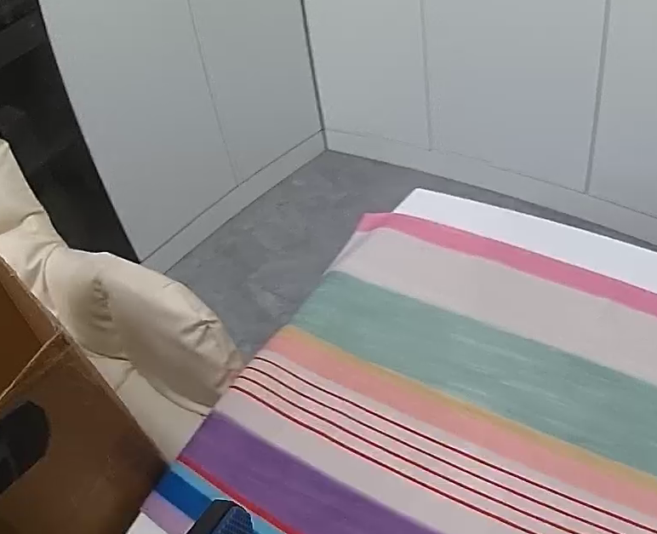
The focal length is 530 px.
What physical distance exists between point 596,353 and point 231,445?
31.9 cm

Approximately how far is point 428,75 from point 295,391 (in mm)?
1104

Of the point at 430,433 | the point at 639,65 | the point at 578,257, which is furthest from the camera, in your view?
the point at 639,65

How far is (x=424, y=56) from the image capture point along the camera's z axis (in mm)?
1286

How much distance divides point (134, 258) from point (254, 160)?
461mm

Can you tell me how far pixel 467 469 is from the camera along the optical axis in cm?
34.9

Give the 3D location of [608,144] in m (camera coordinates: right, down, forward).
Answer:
(0.622, -0.307, 1.064)

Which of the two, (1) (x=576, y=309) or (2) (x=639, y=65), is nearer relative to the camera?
(1) (x=576, y=309)

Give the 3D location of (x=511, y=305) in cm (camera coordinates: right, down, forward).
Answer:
(16.8, 3.4, 46.2)

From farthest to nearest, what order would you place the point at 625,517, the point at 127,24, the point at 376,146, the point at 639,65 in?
1. the point at 376,146
2. the point at 127,24
3. the point at 639,65
4. the point at 625,517

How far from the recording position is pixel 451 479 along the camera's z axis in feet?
1.137

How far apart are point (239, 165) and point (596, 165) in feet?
3.197

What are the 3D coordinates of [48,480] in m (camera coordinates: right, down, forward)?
(-0.212, 0.137, 0.318)

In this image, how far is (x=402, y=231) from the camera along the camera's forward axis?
57.7cm

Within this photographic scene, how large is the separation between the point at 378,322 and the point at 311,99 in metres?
1.307

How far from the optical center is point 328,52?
1.503 m

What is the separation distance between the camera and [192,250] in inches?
58.39

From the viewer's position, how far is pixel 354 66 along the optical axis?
147.0cm

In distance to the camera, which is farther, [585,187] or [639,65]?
[585,187]

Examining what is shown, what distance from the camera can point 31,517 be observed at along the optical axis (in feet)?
1.007

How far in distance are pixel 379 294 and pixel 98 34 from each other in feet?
3.264

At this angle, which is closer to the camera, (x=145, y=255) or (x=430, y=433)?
(x=430, y=433)

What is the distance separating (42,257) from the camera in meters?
0.614
